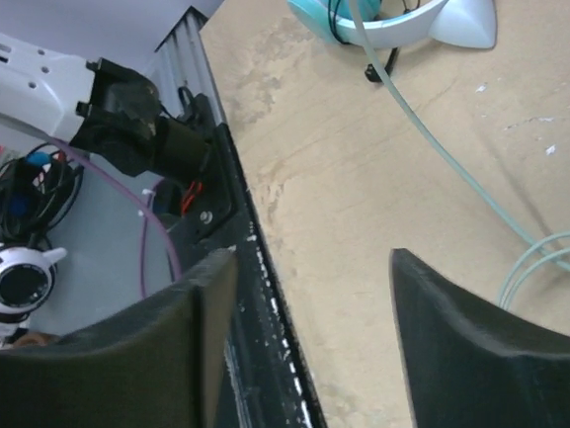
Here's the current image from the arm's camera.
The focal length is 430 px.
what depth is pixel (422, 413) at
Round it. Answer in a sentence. It's 0.11 m away.
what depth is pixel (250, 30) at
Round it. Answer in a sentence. It's 0.54 m away.
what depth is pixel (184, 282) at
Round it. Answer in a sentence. It's 0.11 m away.
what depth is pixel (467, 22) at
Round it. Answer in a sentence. It's 0.30 m away.
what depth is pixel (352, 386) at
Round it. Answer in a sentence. It's 0.31 m away.
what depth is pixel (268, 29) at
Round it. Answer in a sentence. It's 0.51 m away.
